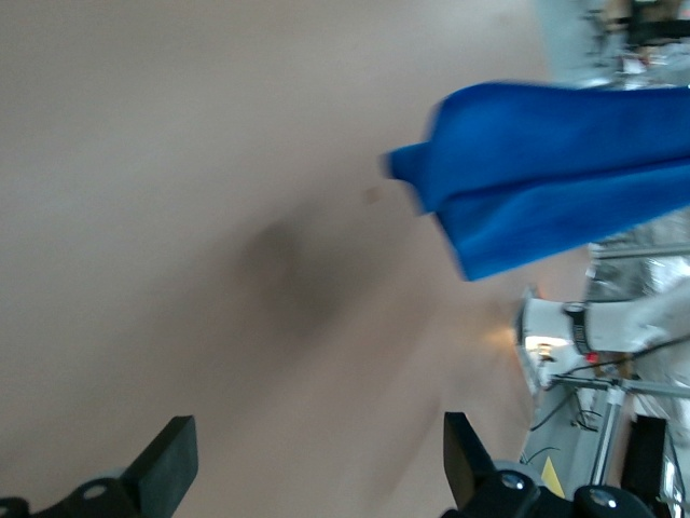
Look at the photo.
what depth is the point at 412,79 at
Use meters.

0.792 m

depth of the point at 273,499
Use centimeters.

50.3 cm

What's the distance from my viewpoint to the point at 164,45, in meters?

0.452 m

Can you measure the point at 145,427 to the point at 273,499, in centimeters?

19.0 cm

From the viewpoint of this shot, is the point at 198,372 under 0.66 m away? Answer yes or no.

Yes

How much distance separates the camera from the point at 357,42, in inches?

27.0 in

